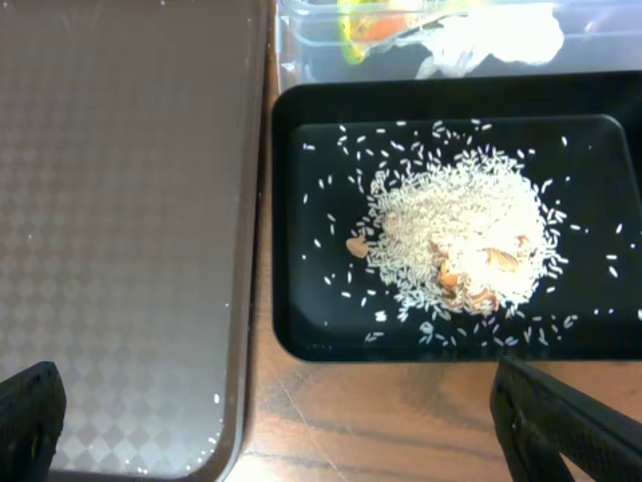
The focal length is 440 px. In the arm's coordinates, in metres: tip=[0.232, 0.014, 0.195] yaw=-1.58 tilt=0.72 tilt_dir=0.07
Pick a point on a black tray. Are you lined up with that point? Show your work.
Black tray: at (627, 159)
Where the gripper would land if lowered vertically: (291, 378)
Gap right in the image ≈ 0.247 m
Gap up in the image ≈ 0.153 m
Image right, in the arm's axes = (cos(yaw), sin(yaw)) = (cos(-1.58), sin(-1.58)) = (-0.009, -1.000)
Image up, in the arm's axes = (-sin(yaw), cos(yaw)) = (1.000, -0.009)
Move = gap right × image right + gap up × image up = 0.247 × (-0.009, -1.000) + 0.153 × (1.000, -0.009) = (0.151, -0.248) m
Goal = tip + move = (0.232, 0.014) + (0.151, -0.248) = (0.383, -0.234) m
Distance to move = √(0.151² + (-0.248)²) = 0.290 m
Lined up (within 0.02 m)? 0.290 ≥ 0.02, so no
